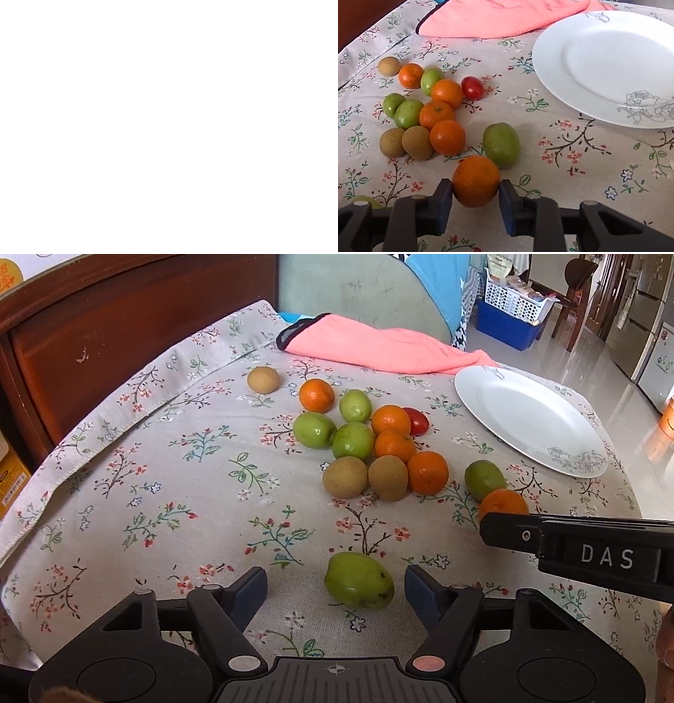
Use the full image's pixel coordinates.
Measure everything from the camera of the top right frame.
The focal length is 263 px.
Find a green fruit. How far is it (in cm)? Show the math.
Position in the image: (501, 144)
Endpoints: (495, 123), (507, 168)
Size in the image = √((507 - 495)² + (168 - 123)²) = 47 px
Physical size ≈ 3.5 cm
Depth = focal length · physical size / size in the image = 263 · 3.5 / 47 = 19.6 cm
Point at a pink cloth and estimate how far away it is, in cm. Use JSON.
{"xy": [506, 14], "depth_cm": 33.6}
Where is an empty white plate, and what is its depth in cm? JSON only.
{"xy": [623, 66], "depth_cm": 23.3}
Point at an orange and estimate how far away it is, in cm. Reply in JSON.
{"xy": [475, 181], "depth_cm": 13.5}
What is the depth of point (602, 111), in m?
0.193
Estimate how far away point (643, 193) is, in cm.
15.1
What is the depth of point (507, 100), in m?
0.246
